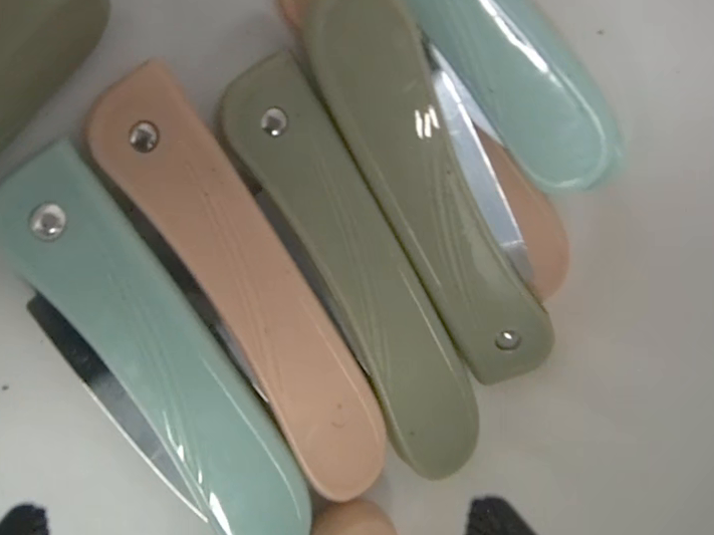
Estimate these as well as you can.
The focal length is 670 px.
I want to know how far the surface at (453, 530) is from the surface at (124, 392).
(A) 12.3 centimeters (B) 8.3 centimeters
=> B
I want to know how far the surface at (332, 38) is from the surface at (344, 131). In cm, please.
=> 1.9 centimeters
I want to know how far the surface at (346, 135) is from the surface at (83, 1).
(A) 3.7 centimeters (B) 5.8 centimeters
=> B
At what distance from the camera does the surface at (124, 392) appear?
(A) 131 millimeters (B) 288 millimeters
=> A
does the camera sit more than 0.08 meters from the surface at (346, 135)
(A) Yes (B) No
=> A
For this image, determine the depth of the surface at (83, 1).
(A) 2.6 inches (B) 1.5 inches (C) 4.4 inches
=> C
